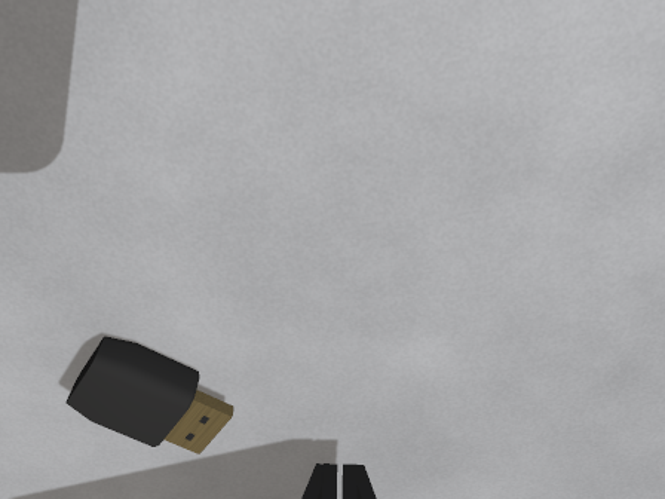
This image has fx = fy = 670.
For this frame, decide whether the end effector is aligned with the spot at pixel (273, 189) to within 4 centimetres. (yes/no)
No.

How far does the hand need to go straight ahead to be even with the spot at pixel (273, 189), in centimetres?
0.6 centimetres.

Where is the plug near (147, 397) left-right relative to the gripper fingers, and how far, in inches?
Left by 1.4 inches.

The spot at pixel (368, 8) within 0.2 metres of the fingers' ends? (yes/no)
Yes.

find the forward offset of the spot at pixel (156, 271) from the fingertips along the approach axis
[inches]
0.3 inches.

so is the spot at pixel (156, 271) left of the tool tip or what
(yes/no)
Yes.

